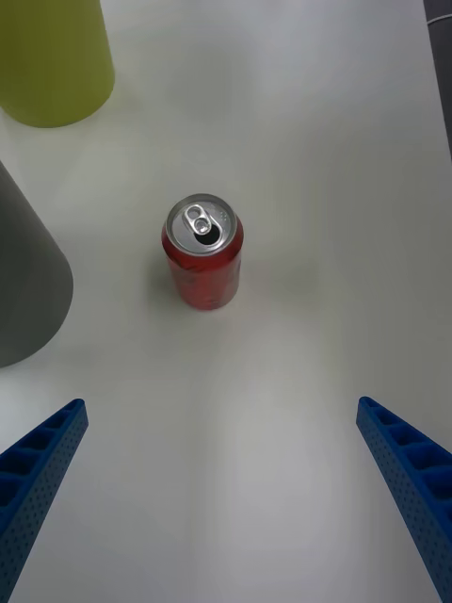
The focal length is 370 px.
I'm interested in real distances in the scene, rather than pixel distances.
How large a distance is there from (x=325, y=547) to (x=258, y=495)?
0.07 m

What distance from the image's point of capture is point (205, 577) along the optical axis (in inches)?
12.45

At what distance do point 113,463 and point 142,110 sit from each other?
1.397ft

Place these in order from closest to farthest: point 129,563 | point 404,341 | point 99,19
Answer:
point 129,563
point 404,341
point 99,19

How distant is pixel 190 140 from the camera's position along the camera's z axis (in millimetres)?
467

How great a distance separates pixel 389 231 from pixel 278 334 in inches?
7.14

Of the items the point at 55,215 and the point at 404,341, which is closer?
the point at 404,341

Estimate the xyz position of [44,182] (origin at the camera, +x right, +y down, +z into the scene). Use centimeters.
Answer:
(-21.9, -14.7, 44.7)

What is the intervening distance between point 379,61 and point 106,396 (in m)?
0.56

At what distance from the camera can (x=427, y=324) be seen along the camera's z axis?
15.34 inches

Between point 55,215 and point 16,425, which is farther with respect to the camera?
point 55,215

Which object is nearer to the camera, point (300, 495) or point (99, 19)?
point (300, 495)

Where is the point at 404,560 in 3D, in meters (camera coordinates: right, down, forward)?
(0.157, 0.225, 0.321)

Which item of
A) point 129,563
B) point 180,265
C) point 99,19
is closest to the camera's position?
point 180,265

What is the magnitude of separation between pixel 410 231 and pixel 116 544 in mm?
441

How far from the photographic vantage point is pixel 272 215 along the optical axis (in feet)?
1.42

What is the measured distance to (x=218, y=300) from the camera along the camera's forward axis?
0.36 meters

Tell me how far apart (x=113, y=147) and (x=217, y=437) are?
0.37 m

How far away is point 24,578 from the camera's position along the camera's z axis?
0.32 m

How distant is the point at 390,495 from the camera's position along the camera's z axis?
0.34m

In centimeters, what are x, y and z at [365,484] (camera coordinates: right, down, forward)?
(13.1, 16.8, 34.0)

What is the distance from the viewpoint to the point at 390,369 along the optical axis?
1.229 feet

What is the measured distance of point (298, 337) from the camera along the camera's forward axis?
38.5cm
